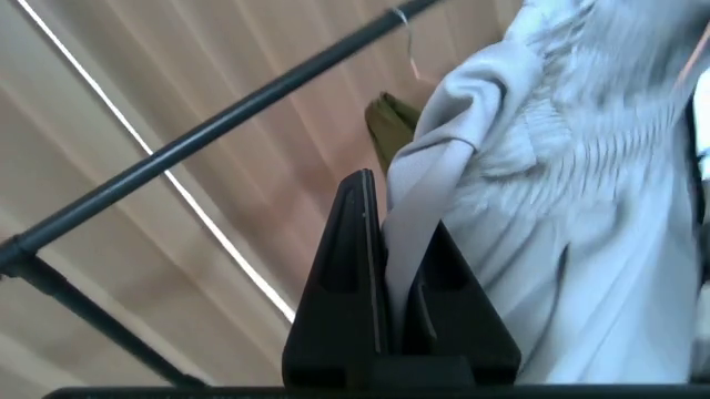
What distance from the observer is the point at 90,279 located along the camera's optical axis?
2.028ft

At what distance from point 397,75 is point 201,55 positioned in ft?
1.217

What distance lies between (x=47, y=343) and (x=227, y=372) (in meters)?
0.364

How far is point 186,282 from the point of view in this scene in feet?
2.360

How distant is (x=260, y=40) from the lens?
1.959ft

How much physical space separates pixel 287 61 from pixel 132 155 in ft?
0.991

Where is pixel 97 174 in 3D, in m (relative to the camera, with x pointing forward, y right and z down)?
(0.569, -0.413, -0.039)

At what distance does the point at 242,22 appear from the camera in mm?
575

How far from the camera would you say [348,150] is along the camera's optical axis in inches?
29.74

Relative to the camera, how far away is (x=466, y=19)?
73.9 centimetres

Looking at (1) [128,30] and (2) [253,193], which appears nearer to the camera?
(1) [128,30]

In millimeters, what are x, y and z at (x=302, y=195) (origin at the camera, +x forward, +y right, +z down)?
(743, -105, -7)

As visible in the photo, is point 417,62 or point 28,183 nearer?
point 28,183

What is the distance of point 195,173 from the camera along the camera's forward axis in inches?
25.10

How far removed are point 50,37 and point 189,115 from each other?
0.196 m

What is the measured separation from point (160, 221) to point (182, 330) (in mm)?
260

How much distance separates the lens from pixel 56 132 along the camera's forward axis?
526 mm

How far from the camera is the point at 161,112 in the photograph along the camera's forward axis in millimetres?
570

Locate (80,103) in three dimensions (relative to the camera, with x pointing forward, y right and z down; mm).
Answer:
(516, -399, -140)

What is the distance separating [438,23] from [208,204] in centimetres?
57.7
